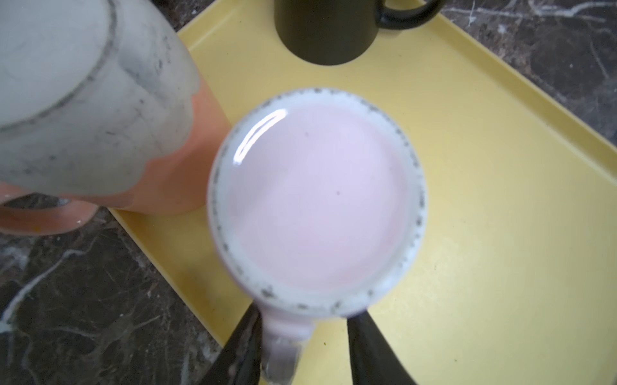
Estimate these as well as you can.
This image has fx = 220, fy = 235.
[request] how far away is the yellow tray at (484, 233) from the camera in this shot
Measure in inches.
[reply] ~6.0 inches.
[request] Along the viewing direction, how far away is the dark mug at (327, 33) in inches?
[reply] ~6.0 inches.
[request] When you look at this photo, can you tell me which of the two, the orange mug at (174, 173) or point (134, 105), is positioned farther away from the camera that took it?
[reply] The orange mug at (174, 173).
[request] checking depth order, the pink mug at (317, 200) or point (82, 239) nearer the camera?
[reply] The pink mug at (317, 200).
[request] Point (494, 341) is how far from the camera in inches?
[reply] ~5.5 inches.
